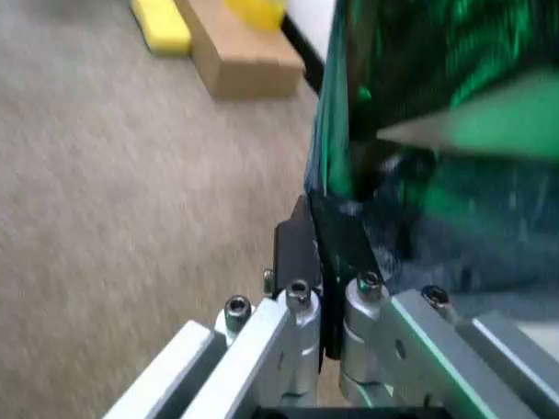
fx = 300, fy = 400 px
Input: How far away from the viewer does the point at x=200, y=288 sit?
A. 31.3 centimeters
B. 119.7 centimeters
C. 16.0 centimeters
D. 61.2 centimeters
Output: A. 31.3 centimeters
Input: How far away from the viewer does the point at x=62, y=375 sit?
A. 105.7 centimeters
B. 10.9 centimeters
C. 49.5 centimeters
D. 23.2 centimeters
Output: D. 23.2 centimeters
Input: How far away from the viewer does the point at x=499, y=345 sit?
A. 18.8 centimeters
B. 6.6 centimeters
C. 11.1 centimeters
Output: B. 6.6 centimeters
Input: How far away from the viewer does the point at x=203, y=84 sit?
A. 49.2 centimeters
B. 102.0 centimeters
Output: A. 49.2 centimeters
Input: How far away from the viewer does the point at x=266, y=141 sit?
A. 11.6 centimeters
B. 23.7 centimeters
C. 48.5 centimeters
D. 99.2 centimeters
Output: C. 48.5 centimeters
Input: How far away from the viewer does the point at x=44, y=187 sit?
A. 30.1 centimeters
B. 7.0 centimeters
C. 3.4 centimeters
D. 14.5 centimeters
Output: A. 30.1 centimeters
